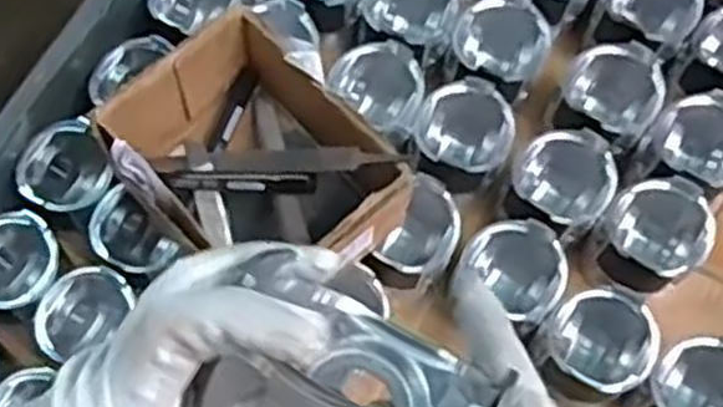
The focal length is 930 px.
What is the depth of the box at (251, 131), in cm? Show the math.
Edge pixels: (163, 57), (367, 253)
Actual size ~ 22.4 cm
Size in the image = sqrt((367 - 163)**2 + (253 - 57)**2) = 283 px
Depth = focal length * actual size / size in the image = 930 * 22.4 / 283 = 73.6 cm
